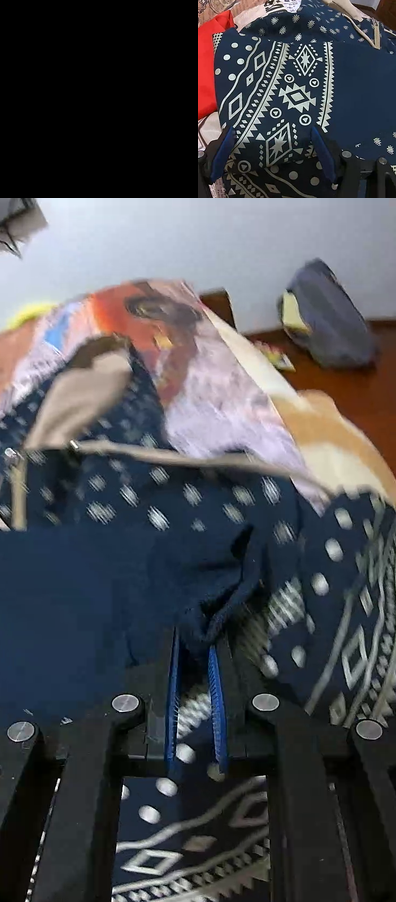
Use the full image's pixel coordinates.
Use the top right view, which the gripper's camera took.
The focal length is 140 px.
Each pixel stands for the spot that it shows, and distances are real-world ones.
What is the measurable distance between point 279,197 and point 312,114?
86 millimetres

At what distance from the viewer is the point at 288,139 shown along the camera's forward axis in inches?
4.68

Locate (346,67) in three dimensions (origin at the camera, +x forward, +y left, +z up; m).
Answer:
(0.169, -0.067, 0.041)

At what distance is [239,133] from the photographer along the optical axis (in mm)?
112

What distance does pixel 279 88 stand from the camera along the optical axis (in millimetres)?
145

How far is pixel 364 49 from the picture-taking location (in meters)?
0.189

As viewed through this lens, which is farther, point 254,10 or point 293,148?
point 254,10

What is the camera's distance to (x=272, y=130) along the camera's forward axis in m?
0.121

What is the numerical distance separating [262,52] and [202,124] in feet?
0.391

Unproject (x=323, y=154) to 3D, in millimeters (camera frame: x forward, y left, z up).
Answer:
(90, -20, -39)

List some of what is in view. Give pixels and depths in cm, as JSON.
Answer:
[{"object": "navy hoodie", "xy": [360, 88], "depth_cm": 15.7}]

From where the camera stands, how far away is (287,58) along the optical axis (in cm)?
16.5

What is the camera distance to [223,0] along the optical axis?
11.63 inches

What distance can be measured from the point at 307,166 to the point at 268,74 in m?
0.103

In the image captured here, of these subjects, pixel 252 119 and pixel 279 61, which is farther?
pixel 279 61

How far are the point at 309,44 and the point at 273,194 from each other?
0.181m

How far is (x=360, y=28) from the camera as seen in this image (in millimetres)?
204

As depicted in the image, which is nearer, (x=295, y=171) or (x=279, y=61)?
(x=295, y=171)
